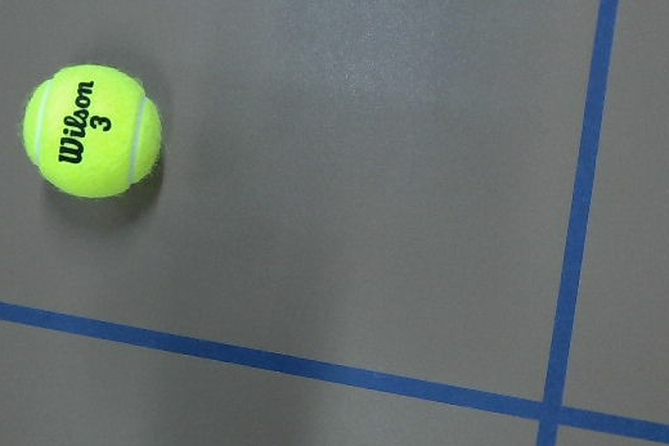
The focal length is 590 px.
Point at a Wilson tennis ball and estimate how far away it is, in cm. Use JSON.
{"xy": [90, 122], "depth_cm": 28.4}
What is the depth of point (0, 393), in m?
0.340
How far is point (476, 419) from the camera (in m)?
0.323
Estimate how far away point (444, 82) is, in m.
0.339
